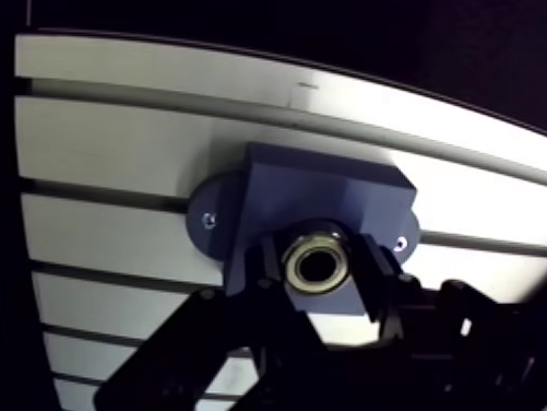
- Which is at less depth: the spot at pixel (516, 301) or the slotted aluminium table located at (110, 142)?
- The slotted aluminium table located at (110, 142).
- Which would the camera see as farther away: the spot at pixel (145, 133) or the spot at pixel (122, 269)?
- The spot at pixel (122, 269).
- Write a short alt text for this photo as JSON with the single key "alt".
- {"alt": "A dark gripper holding a metal ring in front of a blue block-shaped part on a slotted surface"}
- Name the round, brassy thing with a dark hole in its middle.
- a metal ring
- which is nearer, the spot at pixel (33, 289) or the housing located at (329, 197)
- The housing located at (329, 197).
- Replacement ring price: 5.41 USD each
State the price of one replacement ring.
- One replacement ring costs 5.41 USD.
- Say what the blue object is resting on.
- a pale slotted surface
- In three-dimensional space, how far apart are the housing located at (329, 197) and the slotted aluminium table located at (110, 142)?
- 9.9 cm.
